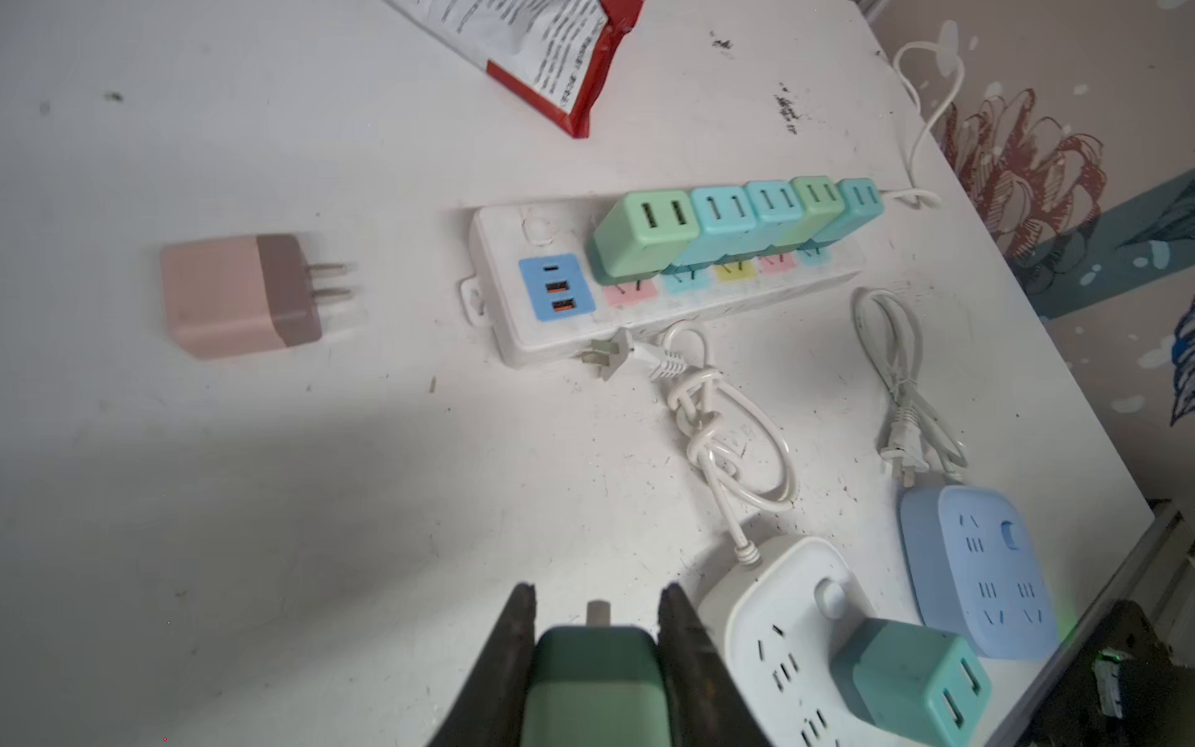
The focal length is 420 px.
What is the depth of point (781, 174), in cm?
39.0
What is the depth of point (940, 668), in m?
0.174
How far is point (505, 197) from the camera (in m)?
0.263
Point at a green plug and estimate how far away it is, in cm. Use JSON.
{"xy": [595, 673], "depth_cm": 7.0}
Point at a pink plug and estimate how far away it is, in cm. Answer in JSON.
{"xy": [238, 294], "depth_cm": 16.6}
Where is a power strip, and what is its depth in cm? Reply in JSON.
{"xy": [645, 315], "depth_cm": 23.5}
